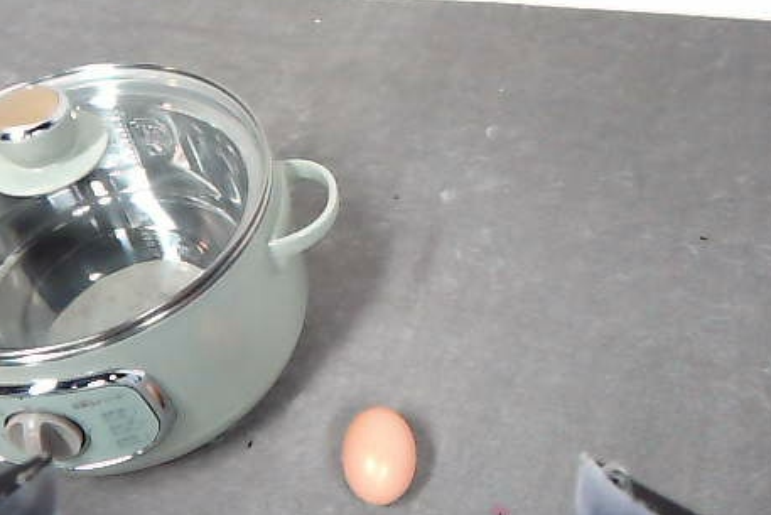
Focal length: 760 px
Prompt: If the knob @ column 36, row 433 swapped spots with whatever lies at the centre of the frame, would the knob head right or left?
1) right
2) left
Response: 1)

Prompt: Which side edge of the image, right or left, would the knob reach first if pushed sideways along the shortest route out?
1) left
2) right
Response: 1)

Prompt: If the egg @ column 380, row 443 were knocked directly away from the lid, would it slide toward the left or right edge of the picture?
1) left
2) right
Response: 2)

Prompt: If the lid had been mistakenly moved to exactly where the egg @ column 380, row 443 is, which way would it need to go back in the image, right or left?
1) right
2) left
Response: 2)

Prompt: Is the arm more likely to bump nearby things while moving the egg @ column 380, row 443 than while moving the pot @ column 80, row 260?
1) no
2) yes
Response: 1)

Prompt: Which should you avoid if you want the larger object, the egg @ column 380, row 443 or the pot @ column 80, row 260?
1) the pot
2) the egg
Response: 2)

